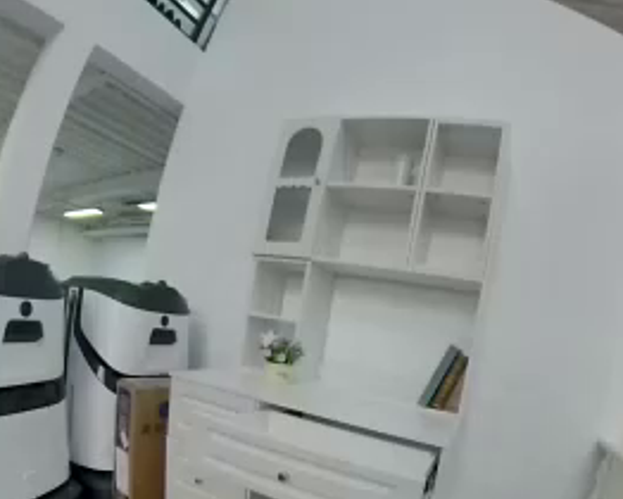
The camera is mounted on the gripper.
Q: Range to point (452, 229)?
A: 1.51 meters
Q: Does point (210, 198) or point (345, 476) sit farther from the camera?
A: Point (210, 198)
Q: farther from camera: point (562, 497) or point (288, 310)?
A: Point (288, 310)
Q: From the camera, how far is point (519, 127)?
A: 1.50 meters
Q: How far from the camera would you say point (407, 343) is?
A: 1.46 meters
